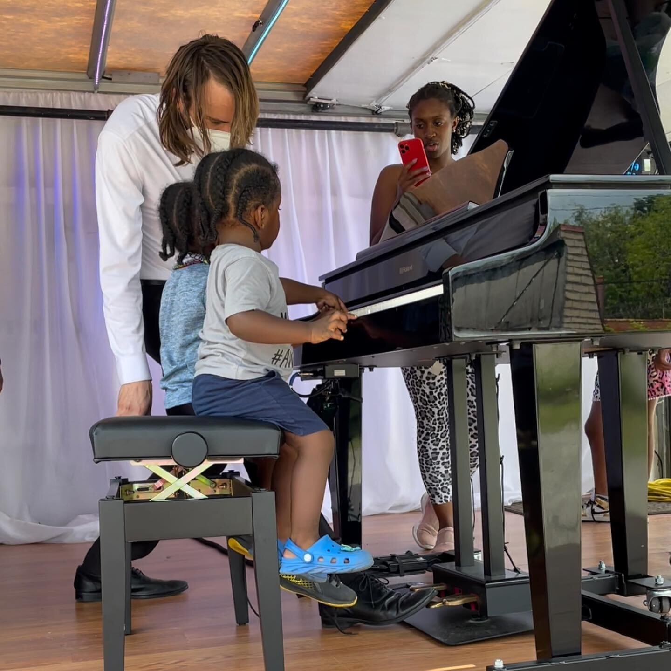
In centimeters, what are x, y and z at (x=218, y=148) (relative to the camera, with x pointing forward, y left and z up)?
(230, 32, 52)

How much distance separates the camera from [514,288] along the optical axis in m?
1.40

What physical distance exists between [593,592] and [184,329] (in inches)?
47.5

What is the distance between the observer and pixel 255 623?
2.23m

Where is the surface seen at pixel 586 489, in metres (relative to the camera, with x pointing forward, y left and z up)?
(4.93, -1.49, -0.91)

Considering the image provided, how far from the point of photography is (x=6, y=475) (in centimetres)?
401

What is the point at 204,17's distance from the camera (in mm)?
3598

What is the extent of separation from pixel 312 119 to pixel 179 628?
306 centimetres

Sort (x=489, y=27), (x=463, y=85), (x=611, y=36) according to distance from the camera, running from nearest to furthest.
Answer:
(x=611, y=36) → (x=489, y=27) → (x=463, y=85)

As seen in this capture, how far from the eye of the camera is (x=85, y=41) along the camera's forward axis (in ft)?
12.4

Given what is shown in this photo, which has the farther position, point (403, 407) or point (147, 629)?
point (403, 407)

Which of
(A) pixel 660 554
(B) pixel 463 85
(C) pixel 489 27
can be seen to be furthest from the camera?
(B) pixel 463 85

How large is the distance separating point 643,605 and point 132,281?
169 cm

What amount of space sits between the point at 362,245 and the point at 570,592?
3.36 meters

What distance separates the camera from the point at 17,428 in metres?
4.04

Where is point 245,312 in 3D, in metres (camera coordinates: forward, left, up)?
(1.79, 0.19, 0.05)

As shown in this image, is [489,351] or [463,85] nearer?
[489,351]

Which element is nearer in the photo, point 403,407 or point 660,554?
point 660,554

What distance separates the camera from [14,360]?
160 inches

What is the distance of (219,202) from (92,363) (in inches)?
94.9

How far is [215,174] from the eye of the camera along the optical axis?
1.94 meters

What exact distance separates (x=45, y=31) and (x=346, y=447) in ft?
7.99

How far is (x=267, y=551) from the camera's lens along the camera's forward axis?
5.24ft
